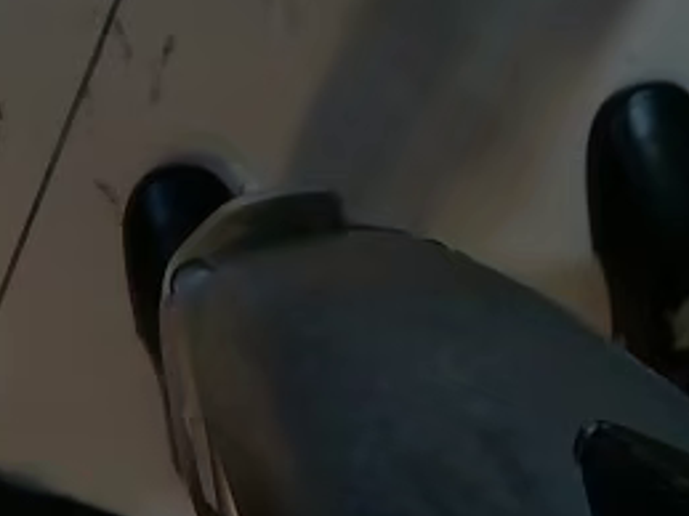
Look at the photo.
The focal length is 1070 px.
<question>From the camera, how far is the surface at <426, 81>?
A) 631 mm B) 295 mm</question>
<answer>A)</answer>
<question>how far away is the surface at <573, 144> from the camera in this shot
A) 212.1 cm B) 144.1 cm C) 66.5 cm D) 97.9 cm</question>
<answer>C)</answer>
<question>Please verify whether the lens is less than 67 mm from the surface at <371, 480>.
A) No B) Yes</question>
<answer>A)</answer>
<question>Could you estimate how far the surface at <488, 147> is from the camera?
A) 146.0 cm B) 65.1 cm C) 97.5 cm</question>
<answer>B)</answer>
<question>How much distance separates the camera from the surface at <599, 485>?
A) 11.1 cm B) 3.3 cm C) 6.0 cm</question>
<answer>A)</answer>
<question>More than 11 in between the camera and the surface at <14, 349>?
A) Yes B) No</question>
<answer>A)</answer>
